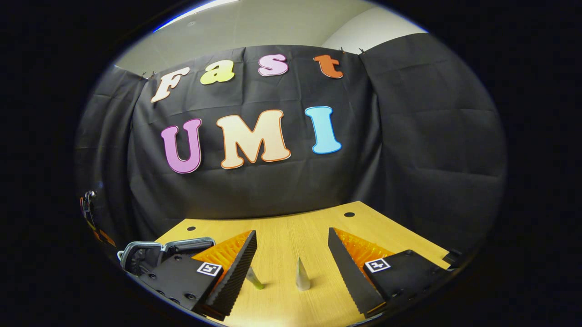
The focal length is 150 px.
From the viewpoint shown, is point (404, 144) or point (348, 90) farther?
point (348, 90)

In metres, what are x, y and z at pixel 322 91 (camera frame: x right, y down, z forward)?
(0.197, -0.537, 0.763)

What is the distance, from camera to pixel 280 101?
73.1cm

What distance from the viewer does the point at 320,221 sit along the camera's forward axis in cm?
66.7

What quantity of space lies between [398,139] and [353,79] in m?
0.571

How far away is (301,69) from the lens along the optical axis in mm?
733

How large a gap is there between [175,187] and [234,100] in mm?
678

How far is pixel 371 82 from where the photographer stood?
0.788m

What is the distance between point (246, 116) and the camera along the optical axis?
705 millimetres

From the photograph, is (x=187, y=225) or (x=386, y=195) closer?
(x=187, y=225)

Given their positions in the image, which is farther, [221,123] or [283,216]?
[283,216]

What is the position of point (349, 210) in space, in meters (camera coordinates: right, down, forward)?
(0.330, 0.265, 0.729)

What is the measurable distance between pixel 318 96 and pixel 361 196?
2.480ft

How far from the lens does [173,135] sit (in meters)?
0.625

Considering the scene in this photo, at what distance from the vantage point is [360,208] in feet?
2.376

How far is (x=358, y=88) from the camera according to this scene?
786 millimetres

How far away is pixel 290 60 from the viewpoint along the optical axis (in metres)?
0.716

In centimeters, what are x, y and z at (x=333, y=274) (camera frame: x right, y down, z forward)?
(12.9, 36.0, 31.0)

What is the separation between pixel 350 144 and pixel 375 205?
51.3cm

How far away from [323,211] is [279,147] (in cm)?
47.1

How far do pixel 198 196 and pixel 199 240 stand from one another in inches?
13.64
